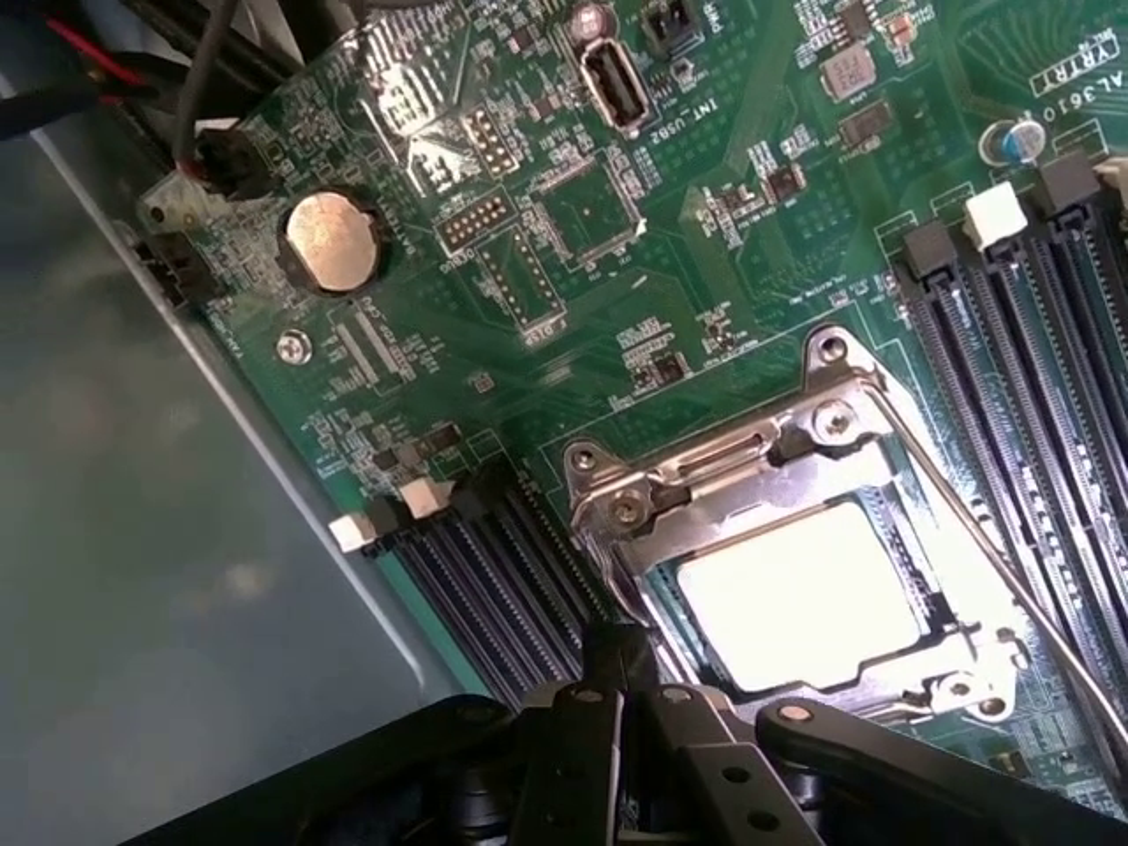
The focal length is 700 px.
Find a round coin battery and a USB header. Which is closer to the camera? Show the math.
Round coin battery: pixel (332, 240), depth ≈ 14.2 cm
USB header: pixel (621, 83), depth ≈ 11.3 cm
Compare the depths: 11.3 < 14.2
Closer: USB header
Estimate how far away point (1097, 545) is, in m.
0.138
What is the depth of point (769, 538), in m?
0.146
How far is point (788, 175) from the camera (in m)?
0.126
